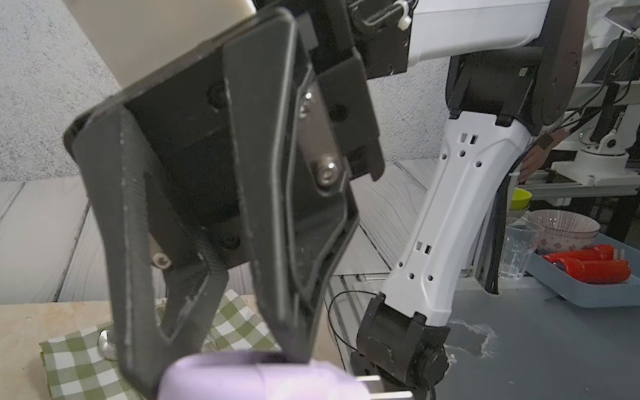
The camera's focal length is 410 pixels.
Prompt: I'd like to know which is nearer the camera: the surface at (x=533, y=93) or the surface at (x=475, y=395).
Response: The surface at (x=533, y=93).

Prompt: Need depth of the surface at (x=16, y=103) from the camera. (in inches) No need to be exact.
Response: Approx. 23 inches.

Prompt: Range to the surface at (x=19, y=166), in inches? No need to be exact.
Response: Approx. 24 inches.

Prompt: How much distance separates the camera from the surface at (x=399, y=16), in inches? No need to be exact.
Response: Approx. 11 inches.

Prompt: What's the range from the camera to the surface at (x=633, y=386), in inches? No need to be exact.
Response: Approx. 23 inches.

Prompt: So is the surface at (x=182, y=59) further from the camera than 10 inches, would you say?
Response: No.

